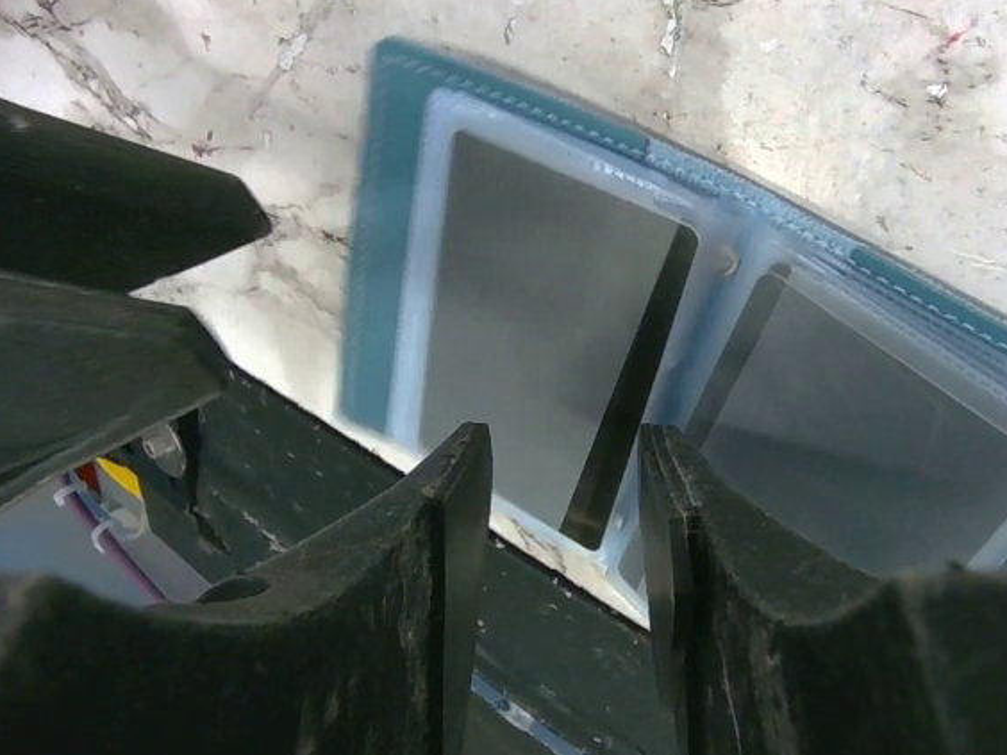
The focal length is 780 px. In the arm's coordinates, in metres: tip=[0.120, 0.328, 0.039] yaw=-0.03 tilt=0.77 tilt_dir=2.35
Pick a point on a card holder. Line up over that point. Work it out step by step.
Card holder: at (599, 290)
Spot straight below the gripper: (637, 393)
Gap right in the picture ~ -0.010 m
Gap up in the picture ~ 0.022 m
Picture right, in the arm's axes = (cos(yaw), sin(yaw)) = (cos(-0.03), sin(-0.03)) = (1.000, -0.030)
Picture up, in the arm's axes = (-sin(yaw), cos(yaw)) = (0.030, 1.000)
Move = gap right * picture right + gap up * picture up = -0.010 * (1.000, -0.030) + 0.022 * (0.030, 1.000) = (-0.009, 0.022) m
New position = tip + move = (0.120, 0.328) + (-0.009, 0.022) = (0.111, 0.350) m
Length of the move = sqrt((-0.009)**2 + 0.022**2) = 0.024 m
Lined up before the move (within 0.02 m)? 0.024 >= 0.02, so no
